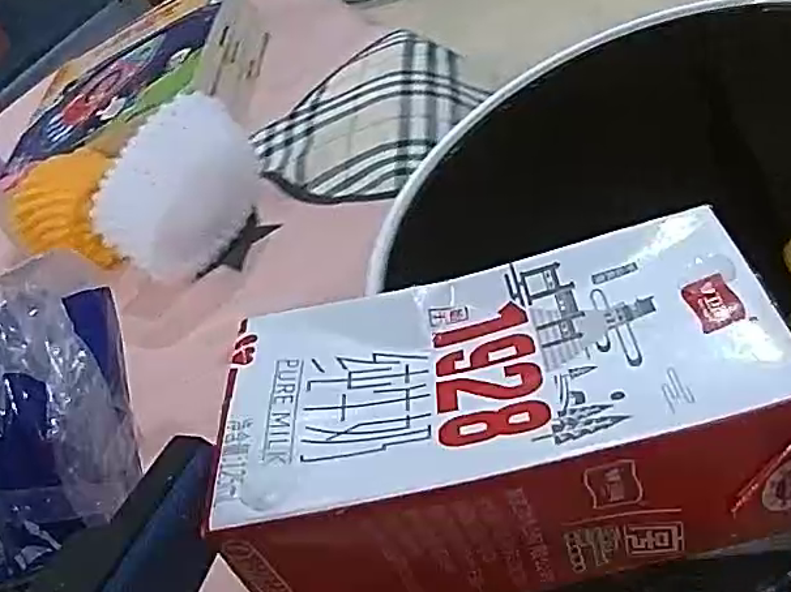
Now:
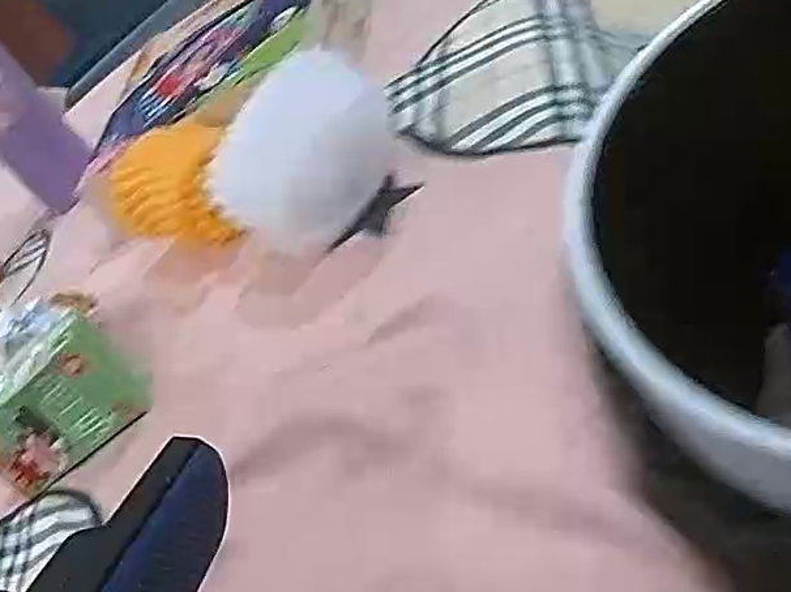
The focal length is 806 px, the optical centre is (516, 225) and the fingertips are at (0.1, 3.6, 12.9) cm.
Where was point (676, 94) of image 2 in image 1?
[498, 157]
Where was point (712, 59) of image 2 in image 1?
[535, 126]
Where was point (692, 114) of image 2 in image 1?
[516, 175]
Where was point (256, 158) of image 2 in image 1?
[136, 192]
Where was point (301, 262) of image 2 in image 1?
[169, 289]
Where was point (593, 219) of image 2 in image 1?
[389, 270]
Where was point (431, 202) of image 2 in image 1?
[284, 243]
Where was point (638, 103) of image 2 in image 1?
[456, 165]
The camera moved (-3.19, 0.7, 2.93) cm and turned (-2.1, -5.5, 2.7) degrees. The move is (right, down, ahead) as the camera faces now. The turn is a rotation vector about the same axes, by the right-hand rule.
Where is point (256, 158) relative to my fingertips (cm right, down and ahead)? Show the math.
Match in image 1: (136, 192)
Lens distortion: too large to triangulate
Depth ~ 30.5 cm
Right of the camera ~ -10.2 cm
Down from the camera ~ -2.7 cm
From the fingertips = (right, down, depth) - fingertips = (-10.2, -2.7, 30.5) - (0.1, 3.6, 12.9) = (-10.3, -6.3, 17.6) cm
Between the fingers? no
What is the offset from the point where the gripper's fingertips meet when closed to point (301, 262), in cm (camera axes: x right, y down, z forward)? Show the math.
Match in image 1: (169, 289)
Lens distortion: too large to triangulate
Depth ~ 33.1 cm
Right of the camera ~ -9.0 cm
Down from the camera ~ 1.5 cm
From the fingertips = (right, down, depth) - fingertips = (-9.0, 1.5, 33.1) - (0.1, 3.6, 12.9) = (-9.1, -2.1, 20.2) cm
Between the fingers? no
